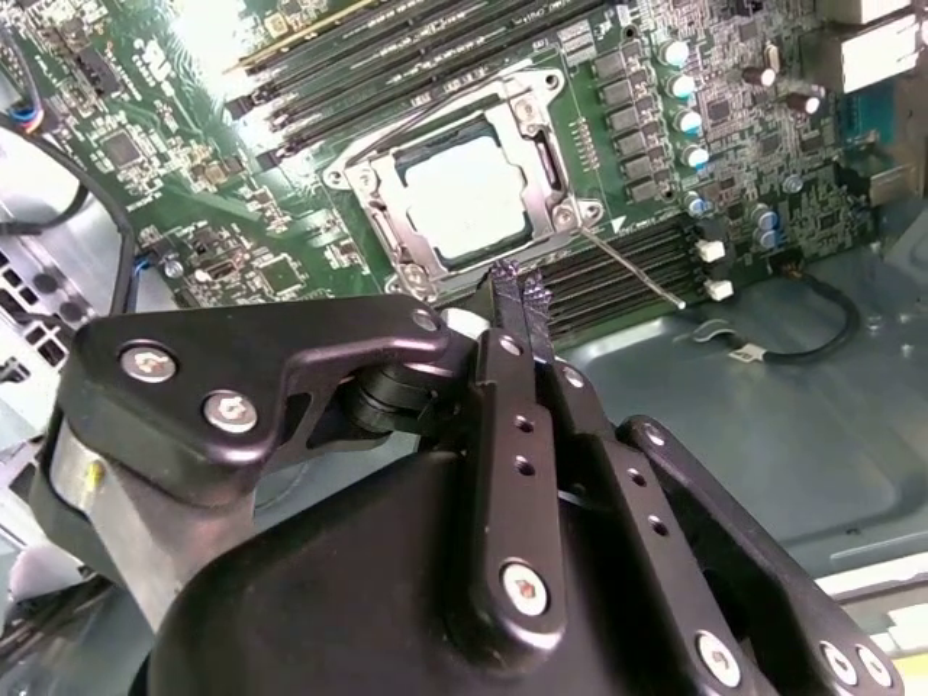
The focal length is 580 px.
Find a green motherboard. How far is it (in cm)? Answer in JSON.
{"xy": [268, 137], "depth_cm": 22.4}
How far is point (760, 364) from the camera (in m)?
0.230
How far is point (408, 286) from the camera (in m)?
0.260
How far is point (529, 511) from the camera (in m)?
0.074
